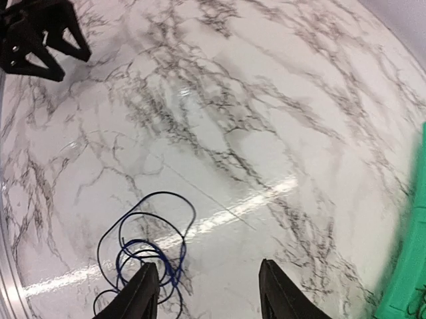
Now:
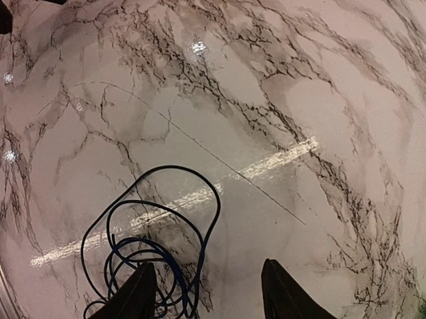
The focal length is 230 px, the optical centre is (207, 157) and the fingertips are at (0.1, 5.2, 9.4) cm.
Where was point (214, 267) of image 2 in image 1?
[193, 261]
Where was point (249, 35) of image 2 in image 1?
[218, 100]
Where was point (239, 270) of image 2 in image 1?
[210, 262]
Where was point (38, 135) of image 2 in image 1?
[61, 167]
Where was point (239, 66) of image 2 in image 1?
[210, 124]
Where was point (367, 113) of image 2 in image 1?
[302, 152]
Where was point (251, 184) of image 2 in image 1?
[218, 203]
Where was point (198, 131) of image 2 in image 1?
[182, 168]
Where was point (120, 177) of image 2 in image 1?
[127, 199]
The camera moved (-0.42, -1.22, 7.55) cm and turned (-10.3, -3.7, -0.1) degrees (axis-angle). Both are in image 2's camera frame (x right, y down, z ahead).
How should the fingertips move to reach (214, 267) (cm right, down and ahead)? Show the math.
Match in image 1: (193, 261)
Lens distortion: large, but it has little effect on this depth
With the camera's turn undone = (193, 261) rotated by (10.3, 3.7, 0.1) degrees = (208, 214)
Shift in y = 214 - 267 = -53 px
Pixels from centre = 214 - 157 = 57 px
Depth = (focal length * move down - pixels from centre * move ahead) / shift = (230 * (-1.22) - 57 * 7.55) / (-53) = (-280.6 - 430.35) / (-53) = -710.95 / (-53) = 13.4 cm
Right of the camera ≈ 0.4 cm
Down from the camera ≈ 6.9 cm
Offset = (right, down, depth) - fingertips = (0.4, 6.9, 13.4) - (0.1, 5.2, 9.4) = (0.3, 1.7, 4.0) cm
Would closing now pinch that exact spot? no
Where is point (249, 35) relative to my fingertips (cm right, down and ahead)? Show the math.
Match in image 1: (218, 100)
Lens distortion: too large to triangulate
Depth by eye ≈ 15.9 cm
Right of the camera ≈ 3.2 cm
Down from the camera ≈ -9.5 cm
Offset = (right, down, depth) - fingertips = (3.2, -9.5, 15.9) - (0.1, 5.2, 9.4) = (3.1, -14.7, 6.5) cm
Would closing now pinch that exact spot? no
